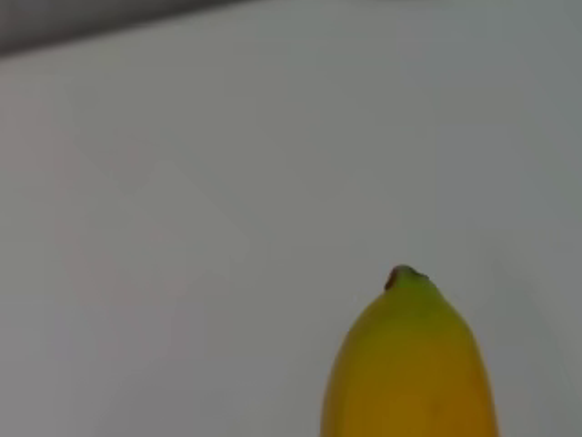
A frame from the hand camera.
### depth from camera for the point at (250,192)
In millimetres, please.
396 mm.

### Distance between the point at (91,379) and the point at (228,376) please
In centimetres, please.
4.3 cm.

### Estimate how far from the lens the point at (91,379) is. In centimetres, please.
33.9 cm.

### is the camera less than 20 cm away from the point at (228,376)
Nope.

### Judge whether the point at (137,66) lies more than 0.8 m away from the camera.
Nope.

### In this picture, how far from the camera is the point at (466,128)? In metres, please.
0.414 m.

